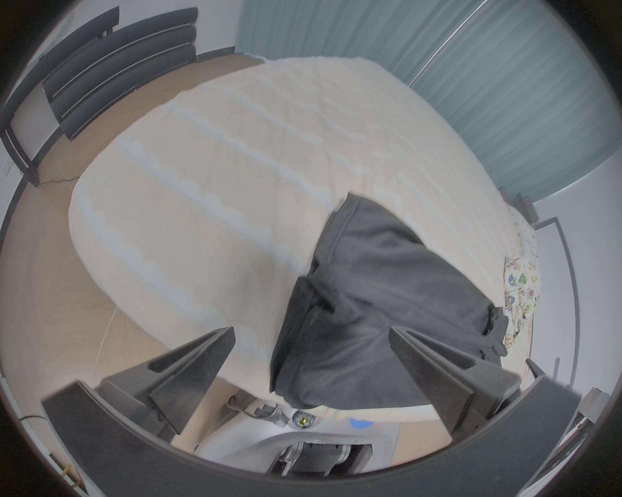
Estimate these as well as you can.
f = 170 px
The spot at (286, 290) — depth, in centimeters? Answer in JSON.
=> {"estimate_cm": 13.3}
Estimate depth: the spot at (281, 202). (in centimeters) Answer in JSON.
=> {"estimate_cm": 15.4}
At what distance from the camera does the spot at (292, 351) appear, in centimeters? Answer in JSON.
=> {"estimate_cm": 11.7}
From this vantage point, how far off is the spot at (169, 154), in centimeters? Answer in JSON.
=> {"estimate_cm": 12.4}
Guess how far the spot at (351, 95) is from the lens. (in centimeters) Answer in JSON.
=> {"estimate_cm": 28.9}
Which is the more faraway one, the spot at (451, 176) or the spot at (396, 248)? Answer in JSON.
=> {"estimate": "spot at (451, 176)"}
